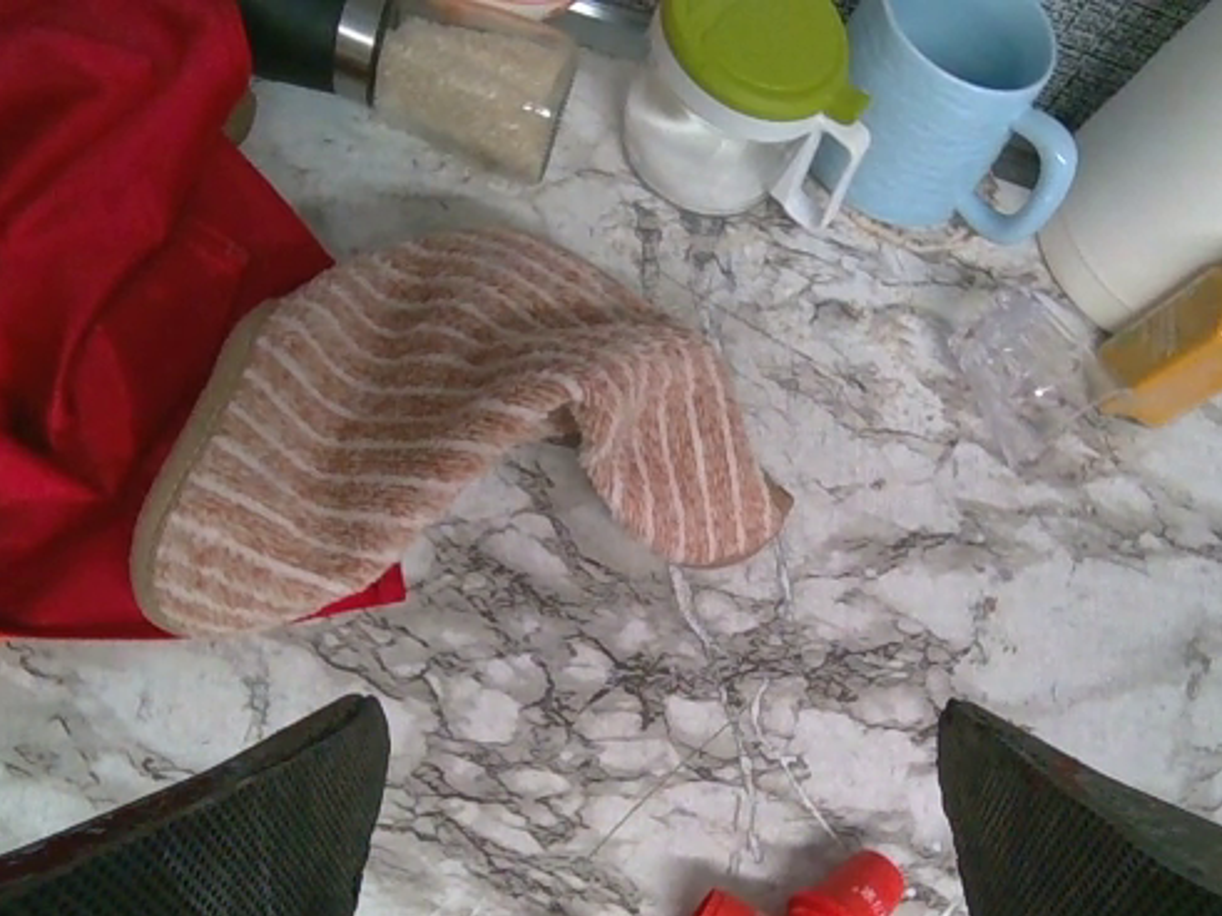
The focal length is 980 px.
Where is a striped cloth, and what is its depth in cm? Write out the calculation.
Pixel: (434, 354)
Edges: (169, 458), (729, 378)
Span in the image = sqrt((729 - 169)**2 + (458 - 378)**2) = 566 px
Physical span ~ 19.7 cm
Depth = focal length * physical span / span in the image = 980 * 19.7 / 566 = 34.1 cm
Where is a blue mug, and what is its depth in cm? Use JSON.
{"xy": [914, 172], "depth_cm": 46.3}
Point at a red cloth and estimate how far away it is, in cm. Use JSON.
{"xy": [75, 235], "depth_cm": 31.7}
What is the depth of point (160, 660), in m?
0.345
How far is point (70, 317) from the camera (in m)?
0.319
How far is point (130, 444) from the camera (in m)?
0.324
